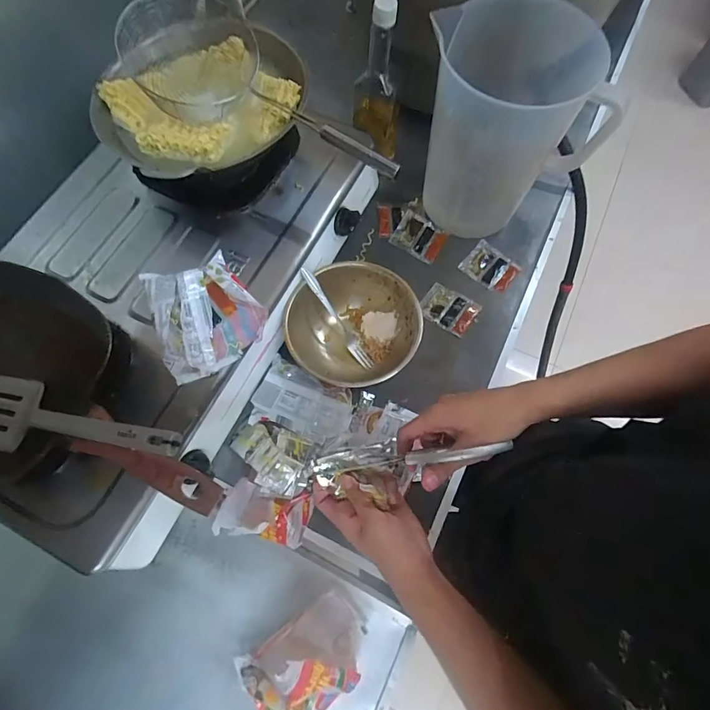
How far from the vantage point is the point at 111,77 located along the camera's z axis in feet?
1.818

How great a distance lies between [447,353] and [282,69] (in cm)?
48.6

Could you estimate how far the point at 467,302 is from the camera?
66.7 cm

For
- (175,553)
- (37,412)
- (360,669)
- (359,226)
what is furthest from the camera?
(359,226)

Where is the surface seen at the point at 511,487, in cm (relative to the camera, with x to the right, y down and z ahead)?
(18.7, 15.8, 49.2)

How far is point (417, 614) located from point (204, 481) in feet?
0.785

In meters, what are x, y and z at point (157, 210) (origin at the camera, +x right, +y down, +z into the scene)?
(-0.285, -0.208, 0.597)

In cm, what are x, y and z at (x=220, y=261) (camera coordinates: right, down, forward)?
(-17.9, -12.4, 55.1)

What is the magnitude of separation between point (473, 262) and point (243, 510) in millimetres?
519

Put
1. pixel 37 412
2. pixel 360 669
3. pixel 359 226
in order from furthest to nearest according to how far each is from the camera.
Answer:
pixel 359 226 > pixel 360 669 > pixel 37 412

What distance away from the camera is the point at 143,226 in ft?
1.934

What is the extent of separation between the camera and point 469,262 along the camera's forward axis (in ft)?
2.270

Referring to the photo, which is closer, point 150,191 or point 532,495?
point 532,495

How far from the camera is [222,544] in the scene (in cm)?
56.5

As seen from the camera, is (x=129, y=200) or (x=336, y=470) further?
(x=129, y=200)

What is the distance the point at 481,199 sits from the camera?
2.088ft

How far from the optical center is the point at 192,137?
0.530 m

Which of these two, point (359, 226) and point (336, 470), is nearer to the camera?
point (336, 470)

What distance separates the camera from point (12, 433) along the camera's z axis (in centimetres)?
45.3

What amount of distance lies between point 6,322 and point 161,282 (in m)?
0.186

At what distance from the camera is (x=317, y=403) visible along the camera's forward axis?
564mm

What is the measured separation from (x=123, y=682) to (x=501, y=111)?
0.823m

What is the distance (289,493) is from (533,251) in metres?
0.550
